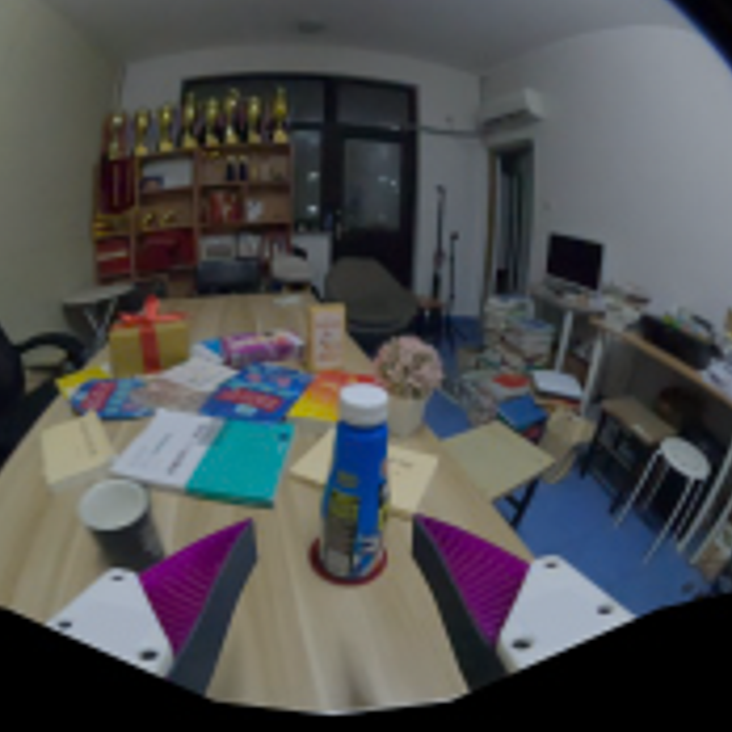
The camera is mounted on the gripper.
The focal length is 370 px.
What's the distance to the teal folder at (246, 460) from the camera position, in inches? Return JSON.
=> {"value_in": 20.0}
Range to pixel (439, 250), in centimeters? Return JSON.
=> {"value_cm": 371.2}
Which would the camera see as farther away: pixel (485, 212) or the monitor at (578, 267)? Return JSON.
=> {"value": "pixel (485, 212)"}
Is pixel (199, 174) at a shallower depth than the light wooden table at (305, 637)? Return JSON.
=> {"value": false}
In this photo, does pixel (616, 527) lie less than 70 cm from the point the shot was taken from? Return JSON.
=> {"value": false}
